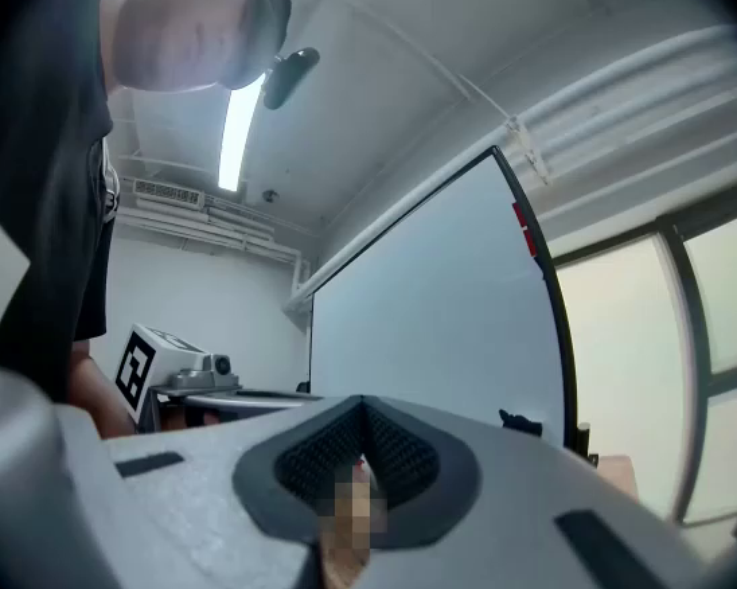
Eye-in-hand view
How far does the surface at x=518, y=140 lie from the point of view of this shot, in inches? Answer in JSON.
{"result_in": 23.9}
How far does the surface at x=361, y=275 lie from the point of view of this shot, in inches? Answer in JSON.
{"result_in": 34.4}
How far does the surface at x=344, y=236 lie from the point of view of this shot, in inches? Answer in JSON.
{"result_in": 112.4}
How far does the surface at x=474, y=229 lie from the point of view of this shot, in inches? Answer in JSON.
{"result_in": 17.3}
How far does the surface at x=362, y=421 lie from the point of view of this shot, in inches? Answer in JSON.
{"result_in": 3.8}
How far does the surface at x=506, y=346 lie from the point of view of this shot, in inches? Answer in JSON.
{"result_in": 13.4}
